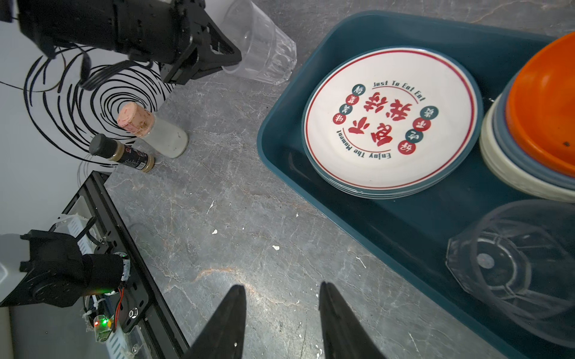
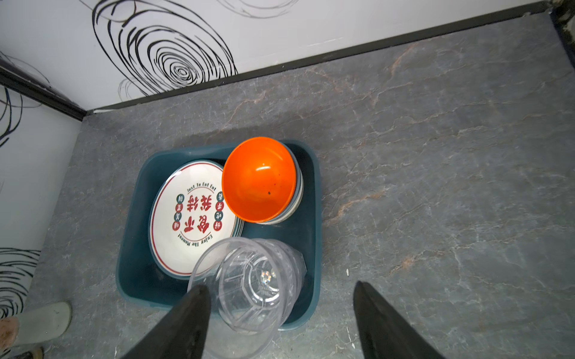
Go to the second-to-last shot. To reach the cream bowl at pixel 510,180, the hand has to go right.
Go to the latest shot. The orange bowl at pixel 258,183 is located 22.8 cm from the end effector's fingertips.
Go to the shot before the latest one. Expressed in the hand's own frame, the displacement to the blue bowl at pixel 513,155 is 19.8 cm right, 2.7 cm up and 9.6 cm forward.
